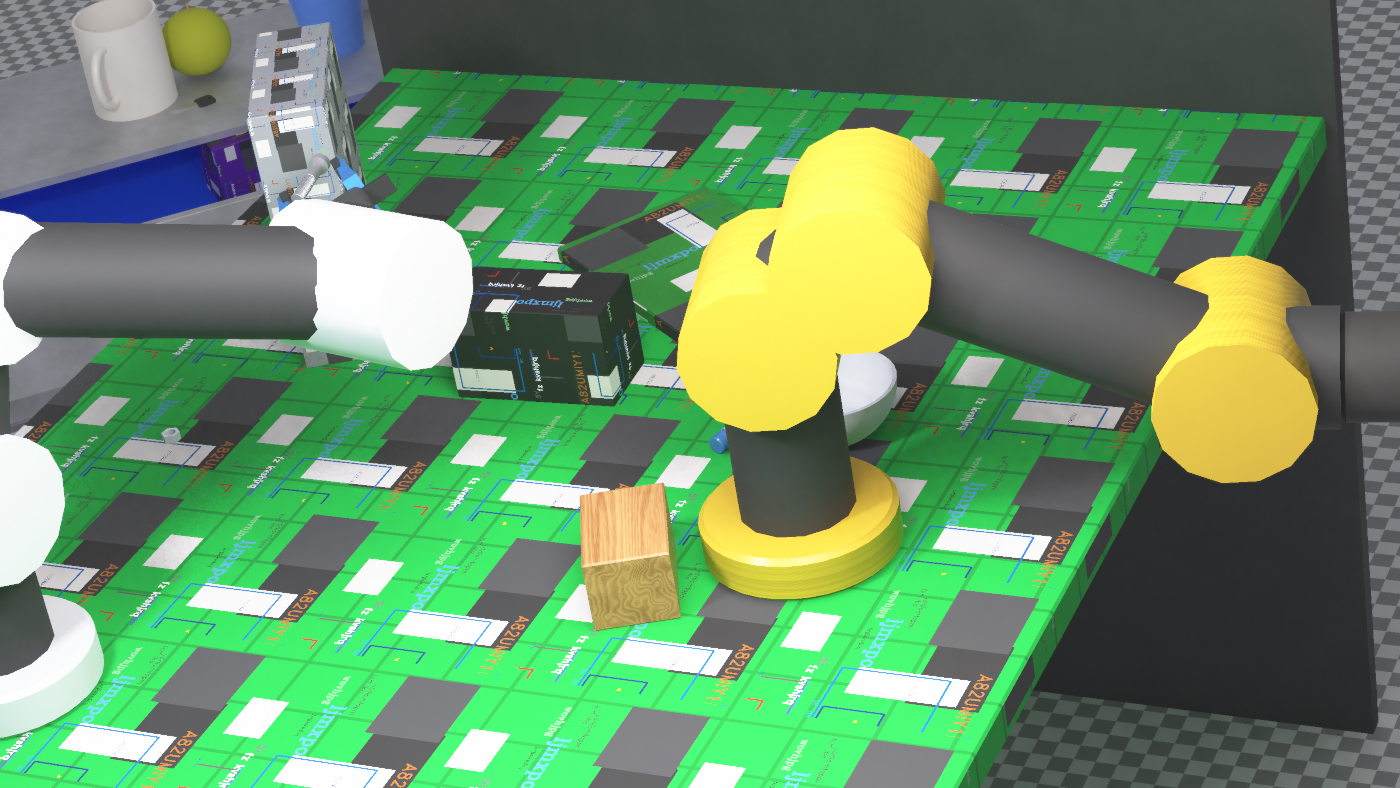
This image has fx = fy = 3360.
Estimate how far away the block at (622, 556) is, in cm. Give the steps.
Real size ≈ 6.4 cm
Opposite edges: (582, 563), (675, 549)
Size in pixels = √((675 − 582)² + (563 − 549)²) = 94 px
Distance = focal length × real size / size in pixels = 3360 × 6.4 / 94 = 228.8 cm
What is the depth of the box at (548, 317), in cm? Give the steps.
Real size ≈ 10.1 cm
Opposite edges: (544, 401), (551, 270)
Size in pixels = √((551 − 544)² + (401 − 270)²) = 131 px
Distance = focal length × real size / size in pixels = 3360 × 10.1 / 131 = 259.1 cm
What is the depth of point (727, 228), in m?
2.296
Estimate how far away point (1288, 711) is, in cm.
314.9
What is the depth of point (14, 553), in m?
2.265
